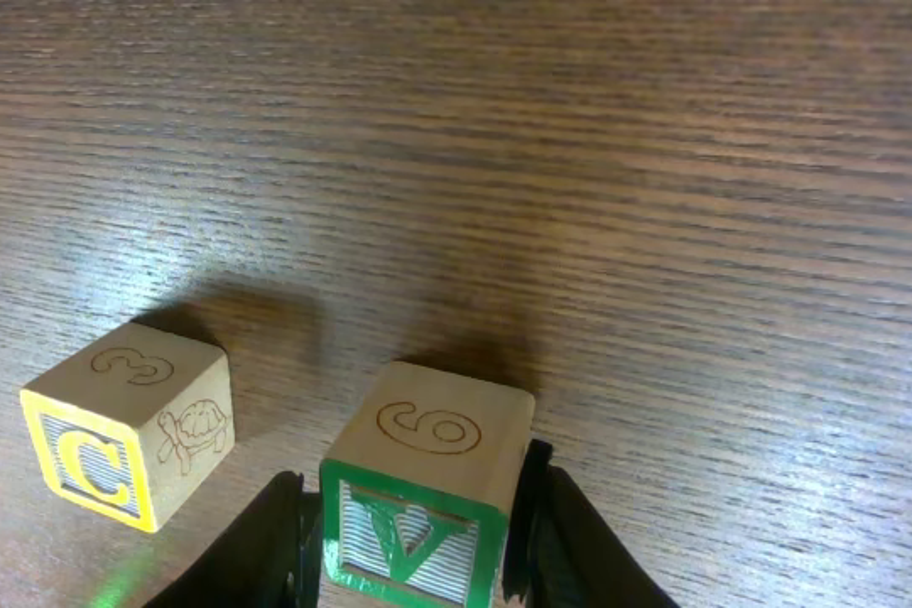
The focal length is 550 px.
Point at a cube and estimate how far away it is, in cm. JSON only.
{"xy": [129, 406], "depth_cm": 10.6}
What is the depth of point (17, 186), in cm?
12.7
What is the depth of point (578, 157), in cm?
8.3
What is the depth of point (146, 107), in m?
0.105
